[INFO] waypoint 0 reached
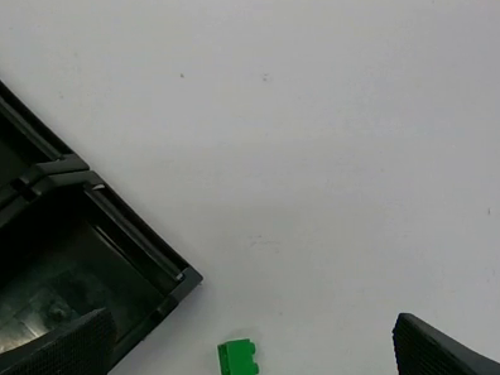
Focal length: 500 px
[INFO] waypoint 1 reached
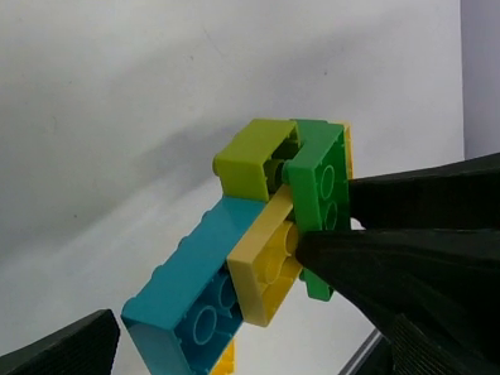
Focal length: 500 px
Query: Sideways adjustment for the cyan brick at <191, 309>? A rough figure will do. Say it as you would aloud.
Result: Two centimetres to the left
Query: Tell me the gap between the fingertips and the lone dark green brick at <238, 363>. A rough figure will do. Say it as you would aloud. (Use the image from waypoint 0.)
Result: Twenty-three centimetres
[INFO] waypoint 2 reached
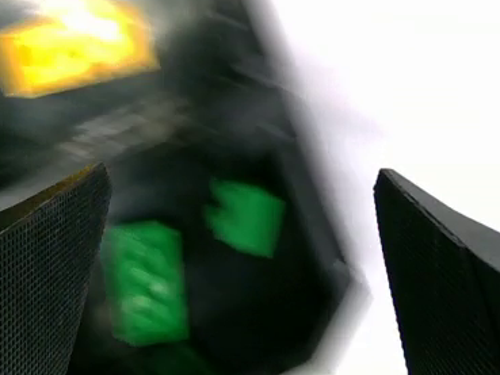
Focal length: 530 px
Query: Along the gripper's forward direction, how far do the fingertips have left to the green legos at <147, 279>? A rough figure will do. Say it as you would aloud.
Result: Three centimetres
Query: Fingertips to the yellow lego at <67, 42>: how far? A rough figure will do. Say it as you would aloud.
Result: Seventeen centimetres
